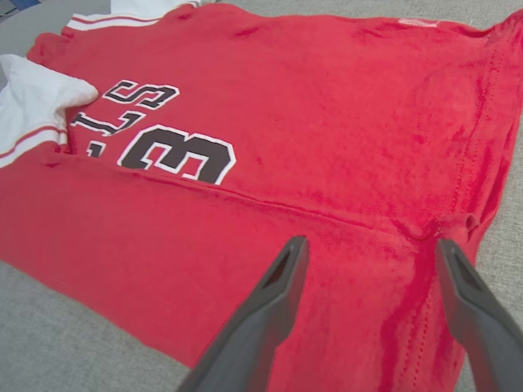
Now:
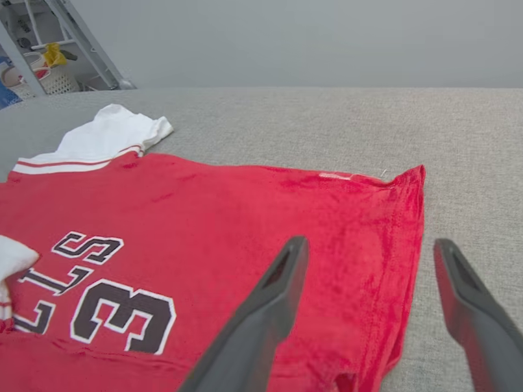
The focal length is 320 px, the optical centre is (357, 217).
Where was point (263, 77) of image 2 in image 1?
out of view
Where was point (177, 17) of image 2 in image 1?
out of view
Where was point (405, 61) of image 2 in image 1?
out of view
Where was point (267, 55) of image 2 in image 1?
out of view
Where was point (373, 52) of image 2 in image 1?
out of view
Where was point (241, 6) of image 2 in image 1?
out of view
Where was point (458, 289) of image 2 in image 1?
on the gripper
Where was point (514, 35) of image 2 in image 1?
out of view
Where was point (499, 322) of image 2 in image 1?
on the gripper
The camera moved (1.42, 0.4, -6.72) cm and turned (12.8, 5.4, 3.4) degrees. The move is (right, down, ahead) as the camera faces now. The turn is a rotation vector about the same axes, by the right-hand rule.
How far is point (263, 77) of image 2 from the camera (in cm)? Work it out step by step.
Match in image 1: out of view, so can't triangulate
Depth by eye ≈ 64.3 cm
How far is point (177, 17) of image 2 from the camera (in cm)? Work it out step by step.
Match in image 1: out of view, so can't triangulate
Depth by eye ≈ 59.3 cm
